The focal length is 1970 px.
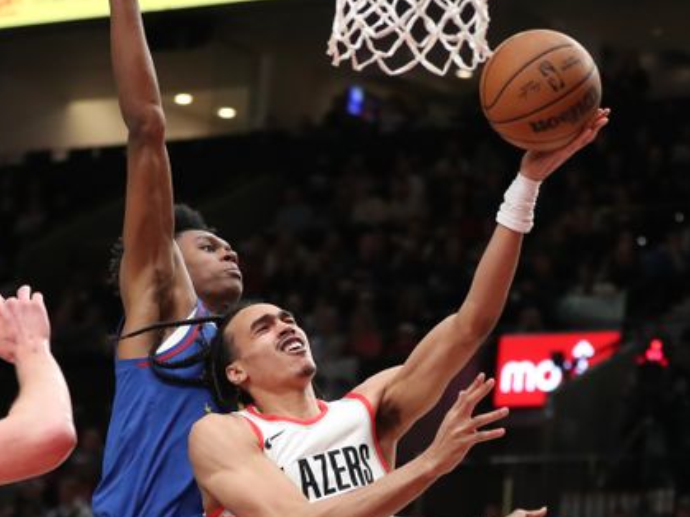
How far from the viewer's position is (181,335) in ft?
16.1

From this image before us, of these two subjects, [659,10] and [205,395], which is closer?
[205,395]

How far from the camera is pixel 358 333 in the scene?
52.5 feet

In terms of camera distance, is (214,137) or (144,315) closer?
(144,315)

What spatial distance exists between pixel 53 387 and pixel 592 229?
1363 centimetres

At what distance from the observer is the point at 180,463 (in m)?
4.74

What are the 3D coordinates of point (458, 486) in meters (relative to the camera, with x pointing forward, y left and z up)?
(14.43, -0.83, -1.67)

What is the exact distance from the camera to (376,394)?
466 centimetres

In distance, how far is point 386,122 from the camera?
2106cm

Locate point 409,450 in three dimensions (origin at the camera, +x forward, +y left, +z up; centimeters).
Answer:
(1400, -46, -136)

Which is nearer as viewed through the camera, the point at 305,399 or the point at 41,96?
the point at 305,399

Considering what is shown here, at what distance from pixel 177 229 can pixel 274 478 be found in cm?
125

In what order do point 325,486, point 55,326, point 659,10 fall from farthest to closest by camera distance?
point 659,10, point 55,326, point 325,486

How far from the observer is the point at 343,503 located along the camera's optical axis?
4.06 metres

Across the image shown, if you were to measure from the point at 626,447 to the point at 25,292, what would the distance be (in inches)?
439

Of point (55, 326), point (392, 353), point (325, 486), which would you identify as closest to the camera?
point (325, 486)

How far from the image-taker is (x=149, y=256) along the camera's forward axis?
4.84 m

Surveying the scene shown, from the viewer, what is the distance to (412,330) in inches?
613

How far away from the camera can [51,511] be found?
15402 millimetres

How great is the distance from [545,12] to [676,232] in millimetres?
5959

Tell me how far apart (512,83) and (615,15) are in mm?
17710

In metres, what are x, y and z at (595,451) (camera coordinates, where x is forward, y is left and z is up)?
(15.25, -1.94, -1.50)

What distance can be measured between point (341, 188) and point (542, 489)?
20.9ft
